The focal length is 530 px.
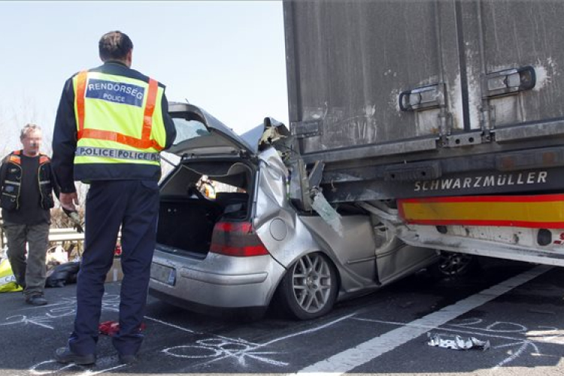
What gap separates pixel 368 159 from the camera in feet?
14.9

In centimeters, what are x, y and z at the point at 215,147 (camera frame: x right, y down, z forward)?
(-57, -34, 452)

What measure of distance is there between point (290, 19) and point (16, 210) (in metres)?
3.38

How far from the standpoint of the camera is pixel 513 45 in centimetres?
376

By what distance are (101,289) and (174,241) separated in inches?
60.3

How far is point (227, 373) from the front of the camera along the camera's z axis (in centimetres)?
318

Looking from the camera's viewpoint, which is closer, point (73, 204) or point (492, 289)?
point (73, 204)

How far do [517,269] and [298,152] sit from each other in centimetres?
326

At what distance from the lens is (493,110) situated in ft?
12.7

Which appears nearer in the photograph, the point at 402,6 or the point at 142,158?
the point at 142,158

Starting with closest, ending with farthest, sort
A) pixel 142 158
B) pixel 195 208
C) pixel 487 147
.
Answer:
pixel 142 158, pixel 487 147, pixel 195 208

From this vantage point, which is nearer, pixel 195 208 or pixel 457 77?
pixel 457 77

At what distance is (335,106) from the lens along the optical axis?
4738mm

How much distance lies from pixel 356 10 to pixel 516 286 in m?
3.21

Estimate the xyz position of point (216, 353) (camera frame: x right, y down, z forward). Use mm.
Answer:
(-447, 1123, 3590)

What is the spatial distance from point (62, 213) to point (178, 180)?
26.4ft

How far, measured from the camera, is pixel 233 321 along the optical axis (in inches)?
173

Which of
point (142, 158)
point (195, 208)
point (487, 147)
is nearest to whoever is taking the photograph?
point (142, 158)

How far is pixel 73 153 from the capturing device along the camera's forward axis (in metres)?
3.29

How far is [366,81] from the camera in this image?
14.9ft

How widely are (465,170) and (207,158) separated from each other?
2.17 m

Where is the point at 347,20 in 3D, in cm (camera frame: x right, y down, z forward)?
(58, -147, 463)

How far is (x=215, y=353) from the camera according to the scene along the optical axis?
3.59 meters
